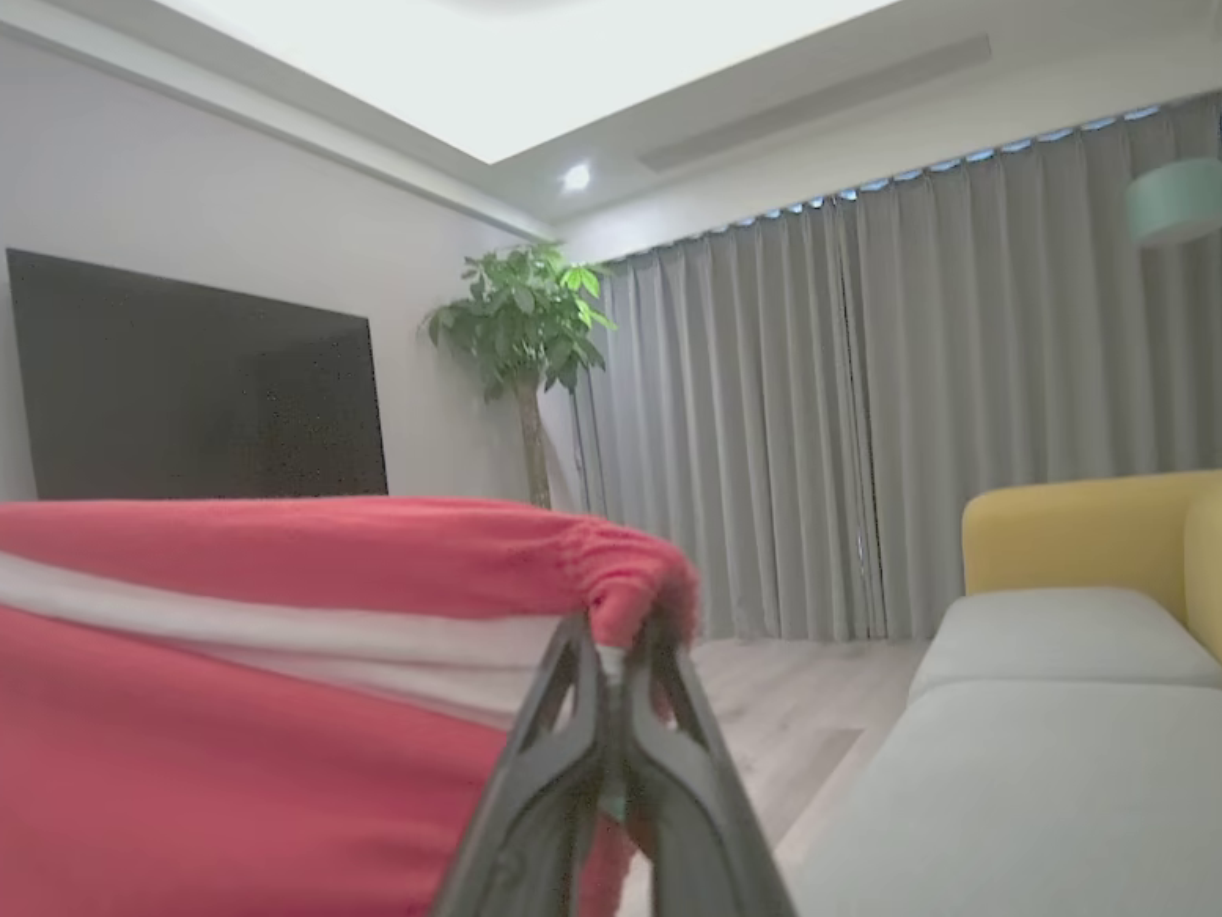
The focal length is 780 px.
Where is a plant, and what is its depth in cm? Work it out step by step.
Position in the image: (521, 320)
Endpoints: (483, 399), (611, 321)
Span in the image = √((611 − 483)² + (399 − 321)²) = 150 px
Actual span ≈ 70.4 cm
Distance = focal length × actual span ÷ span in the image = 780 × 70.4 ÷ 150 = 366.1 cm
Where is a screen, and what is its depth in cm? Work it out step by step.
Position in the image: (200, 390)
Endpoints: (20, 375), (372, 372)
Span in the image = √((372 − 20)² + (375 − 372)²) = 352 px
Actual span ≈ 116.5 cm
Distance = focal length × actual span ÷ span in the image = 780 × 116.5 ÷ 352 = 258.2 cm
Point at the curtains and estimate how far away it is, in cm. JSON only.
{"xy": [938, 414], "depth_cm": 337.1}
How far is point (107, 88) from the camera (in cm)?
227.6
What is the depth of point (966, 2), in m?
2.599
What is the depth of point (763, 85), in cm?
304.8
